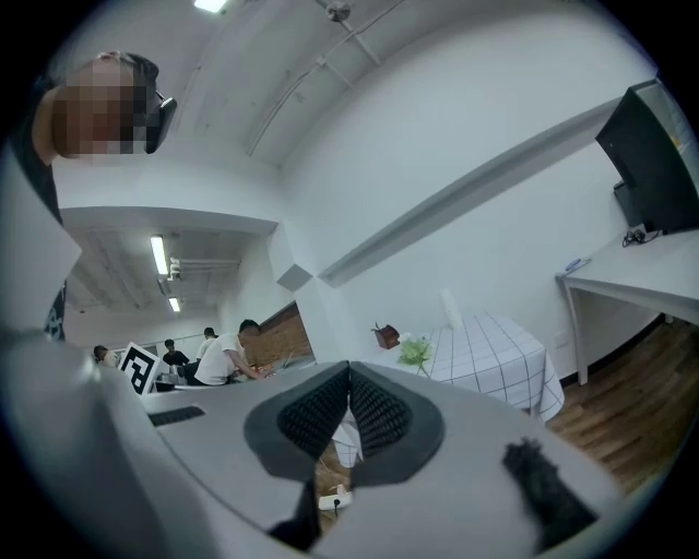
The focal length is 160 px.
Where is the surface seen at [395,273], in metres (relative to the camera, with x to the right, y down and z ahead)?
(0.321, -0.037, 1.185)

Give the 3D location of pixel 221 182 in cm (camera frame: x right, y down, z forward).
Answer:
(-127.1, -93.0, 121.2)

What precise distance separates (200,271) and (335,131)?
338.2 cm

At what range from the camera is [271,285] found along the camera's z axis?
2130 mm

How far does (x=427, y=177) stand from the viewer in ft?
2.79

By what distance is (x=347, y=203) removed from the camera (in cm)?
122.2

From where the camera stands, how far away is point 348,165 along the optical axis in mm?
1200

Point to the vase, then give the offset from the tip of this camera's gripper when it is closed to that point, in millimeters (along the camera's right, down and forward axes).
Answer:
(450,308), offset (499, 97, 640)

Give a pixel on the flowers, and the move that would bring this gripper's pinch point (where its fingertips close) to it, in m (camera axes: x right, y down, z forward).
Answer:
(413, 353), offset (0.240, 0.231, 0.467)

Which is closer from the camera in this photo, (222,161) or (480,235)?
(480,235)

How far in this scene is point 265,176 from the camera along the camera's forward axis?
166.7 centimetres

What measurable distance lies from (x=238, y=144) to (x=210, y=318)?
5.24 meters

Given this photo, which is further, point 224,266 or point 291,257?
point 224,266

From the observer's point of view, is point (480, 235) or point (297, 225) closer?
point (480, 235)

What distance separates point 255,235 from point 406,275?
8.160ft

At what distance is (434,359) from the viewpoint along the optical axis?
54.4 centimetres

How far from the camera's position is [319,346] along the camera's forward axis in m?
1.47

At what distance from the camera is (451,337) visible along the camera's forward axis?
66.2 cm

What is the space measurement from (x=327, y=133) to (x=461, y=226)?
1.54 meters
